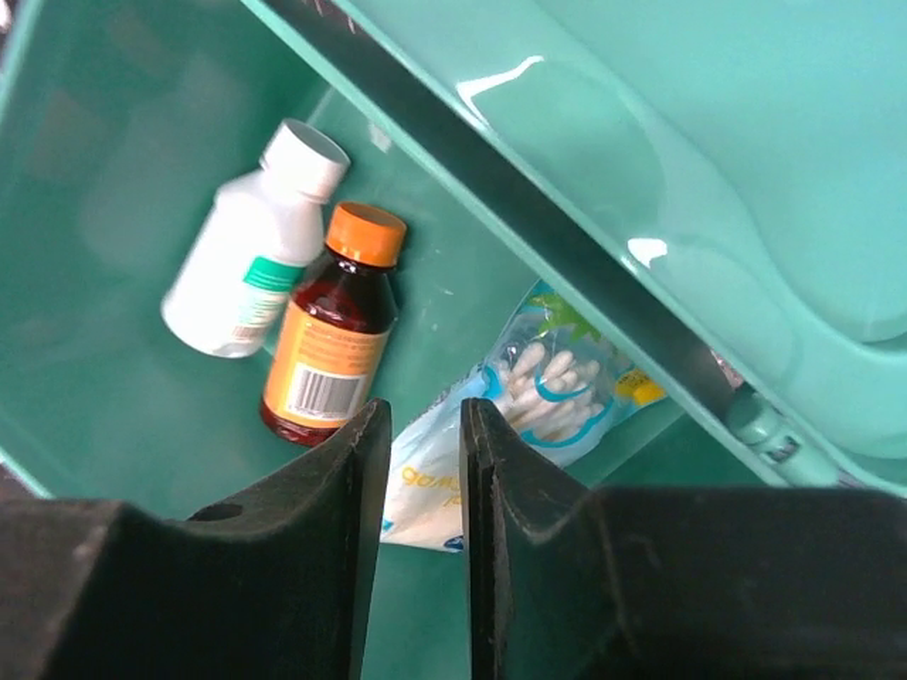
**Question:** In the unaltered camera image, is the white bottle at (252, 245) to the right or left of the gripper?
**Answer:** Left

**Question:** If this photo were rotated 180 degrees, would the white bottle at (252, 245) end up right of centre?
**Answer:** Yes

